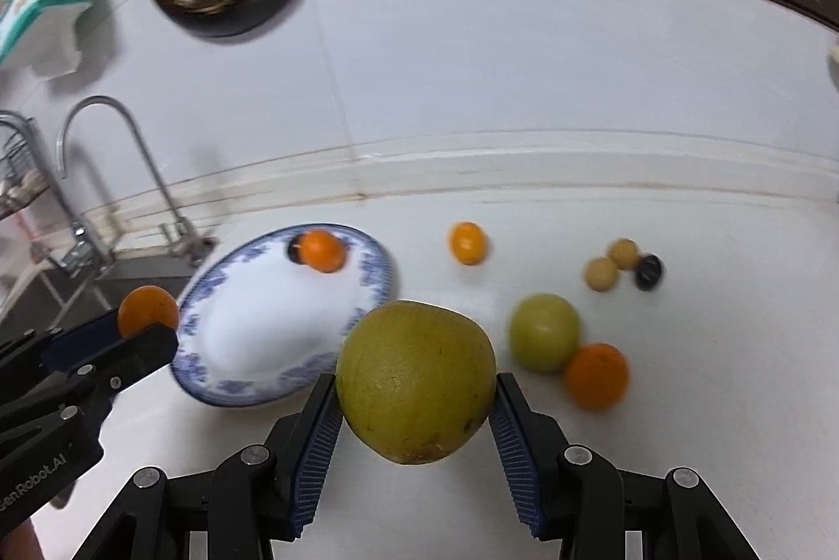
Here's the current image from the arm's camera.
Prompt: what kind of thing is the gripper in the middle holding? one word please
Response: fruit

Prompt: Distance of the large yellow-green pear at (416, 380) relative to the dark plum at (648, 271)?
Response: 24.3cm

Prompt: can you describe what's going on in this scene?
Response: a robot gripper is holding up a round yellow-green fruit over a white counter, with another gripper arm at the left. a white plate with a blue patterned rim sits nearby, and several orange, green, tan and dark fruits are spread around. there's a sink with curved metal taps on the left.

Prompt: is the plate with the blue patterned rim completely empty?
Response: no, it has an orange fruit and a dark one near its far edge.

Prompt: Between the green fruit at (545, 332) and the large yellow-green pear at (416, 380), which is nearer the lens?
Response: the large yellow-green pear

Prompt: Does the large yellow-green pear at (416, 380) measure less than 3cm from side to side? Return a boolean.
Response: false

